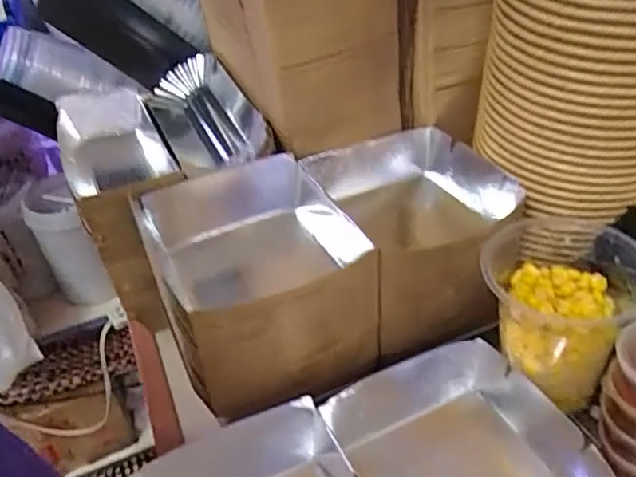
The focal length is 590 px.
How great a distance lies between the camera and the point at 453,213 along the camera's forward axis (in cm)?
44.8

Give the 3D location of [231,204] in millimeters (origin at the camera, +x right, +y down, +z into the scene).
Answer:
(-63, -25, 430)

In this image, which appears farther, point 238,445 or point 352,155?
point 352,155

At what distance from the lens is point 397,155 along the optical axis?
476mm

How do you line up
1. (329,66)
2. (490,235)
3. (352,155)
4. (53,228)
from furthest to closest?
(53,228) > (352,155) > (329,66) > (490,235)

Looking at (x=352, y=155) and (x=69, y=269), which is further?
(x=69, y=269)

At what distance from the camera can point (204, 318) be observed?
12.47 inches

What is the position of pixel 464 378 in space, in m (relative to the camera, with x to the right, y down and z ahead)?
(0.098, 0.093, 0.388)

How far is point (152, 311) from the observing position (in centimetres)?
45.1

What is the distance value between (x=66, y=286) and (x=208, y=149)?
0.807 metres

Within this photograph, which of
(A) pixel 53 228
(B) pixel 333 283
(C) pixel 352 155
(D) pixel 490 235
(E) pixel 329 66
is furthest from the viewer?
(A) pixel 53 228

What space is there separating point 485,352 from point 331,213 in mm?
150

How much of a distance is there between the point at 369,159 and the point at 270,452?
0.777ft

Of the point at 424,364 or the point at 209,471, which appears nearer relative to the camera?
the point at 209,471

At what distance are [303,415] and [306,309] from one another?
0.067 meters

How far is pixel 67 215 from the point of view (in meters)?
1.083

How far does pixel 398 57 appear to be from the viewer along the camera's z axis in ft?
1.430

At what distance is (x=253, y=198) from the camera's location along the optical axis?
0.433 meters

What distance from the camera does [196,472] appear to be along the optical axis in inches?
13.09

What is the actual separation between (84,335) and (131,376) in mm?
139

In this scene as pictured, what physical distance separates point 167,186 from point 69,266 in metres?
0.824

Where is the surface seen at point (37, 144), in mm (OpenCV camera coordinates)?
(-582, -195, 1239)

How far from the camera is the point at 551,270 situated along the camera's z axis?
1.188 ft
